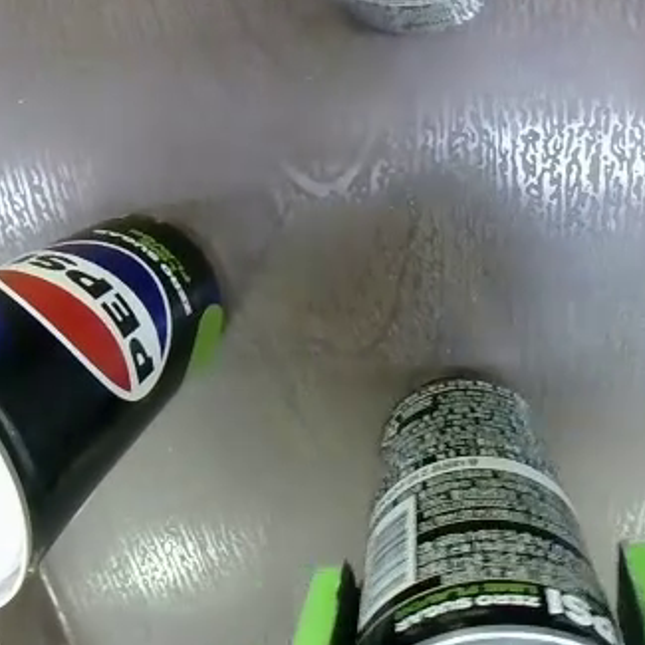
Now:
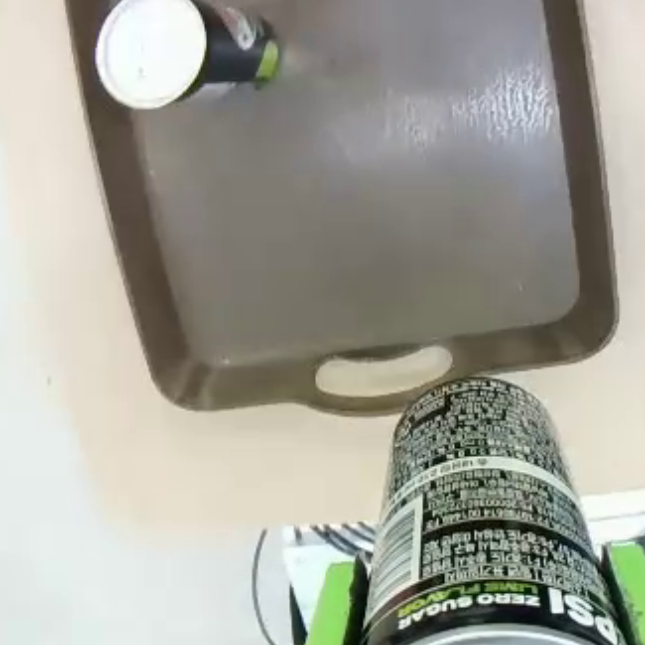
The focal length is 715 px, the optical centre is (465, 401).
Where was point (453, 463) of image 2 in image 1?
moved
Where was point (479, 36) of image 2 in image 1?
[598, 318]
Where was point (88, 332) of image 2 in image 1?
out of view
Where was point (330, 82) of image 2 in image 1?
[317, 374]
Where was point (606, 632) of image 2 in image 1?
on the gripper
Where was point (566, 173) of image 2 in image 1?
out of view
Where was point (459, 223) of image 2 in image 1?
hidden
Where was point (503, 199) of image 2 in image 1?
hidden
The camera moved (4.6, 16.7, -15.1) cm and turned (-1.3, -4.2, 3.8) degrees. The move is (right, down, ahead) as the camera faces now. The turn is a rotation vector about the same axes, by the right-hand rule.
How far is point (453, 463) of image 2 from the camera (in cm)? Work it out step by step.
Same point in image 1: it moved, so can't triangulate
Estimated depth ≈ 15.3 cm
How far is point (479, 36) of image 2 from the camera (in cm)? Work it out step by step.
Same point in image 1: (598, 318)
Lens distortion: too large to triangulate
Estimated depth ≈ 35.8 cm
